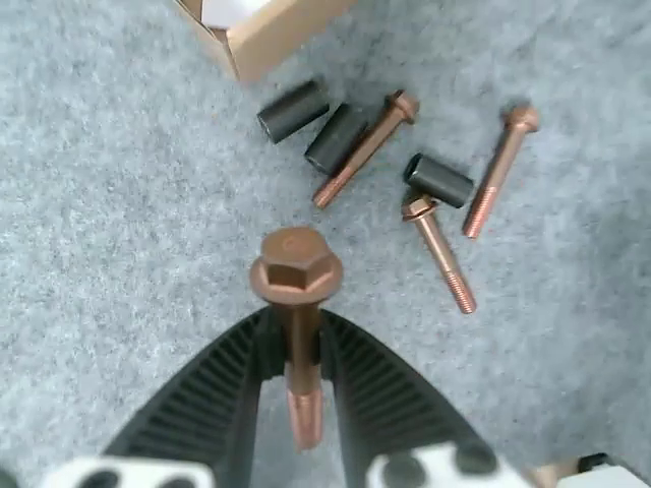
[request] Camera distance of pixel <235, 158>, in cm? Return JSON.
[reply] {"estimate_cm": 24.7}
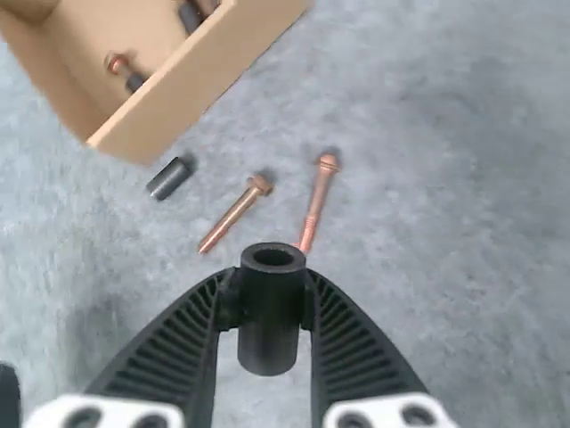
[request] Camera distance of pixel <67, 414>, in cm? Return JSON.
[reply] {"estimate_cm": 7.1}
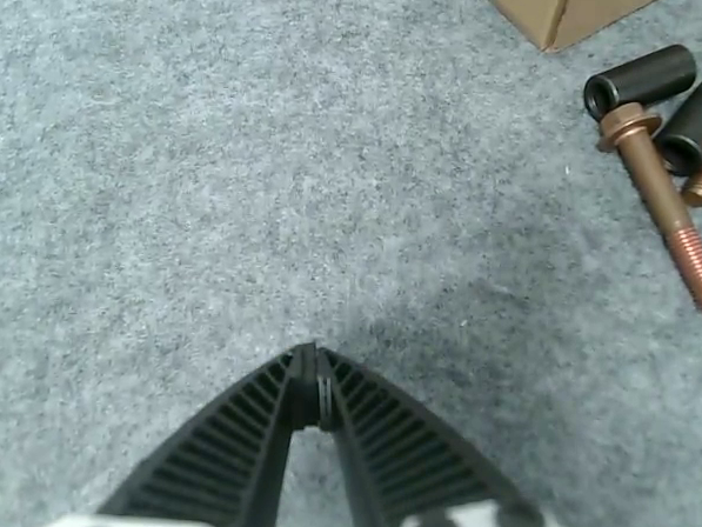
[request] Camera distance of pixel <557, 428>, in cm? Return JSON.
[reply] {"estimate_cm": 16.0}
